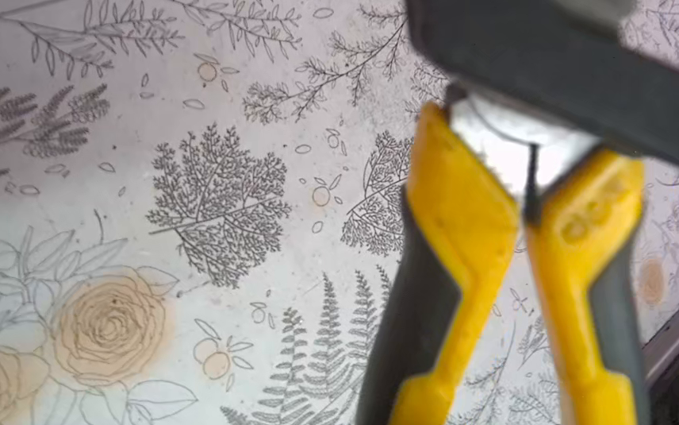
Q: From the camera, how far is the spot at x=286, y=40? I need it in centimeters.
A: About 23.1 cm.
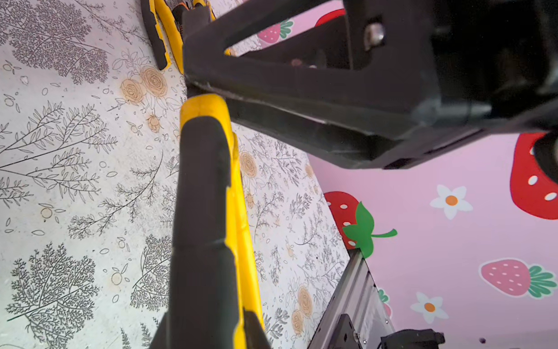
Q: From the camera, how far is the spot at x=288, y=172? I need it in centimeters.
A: About 52.5 cm.
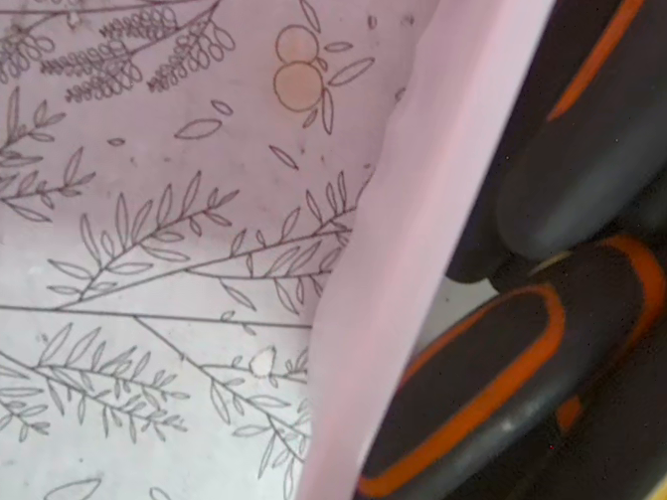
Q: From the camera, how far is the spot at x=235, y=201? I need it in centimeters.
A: About 13.7 cm.
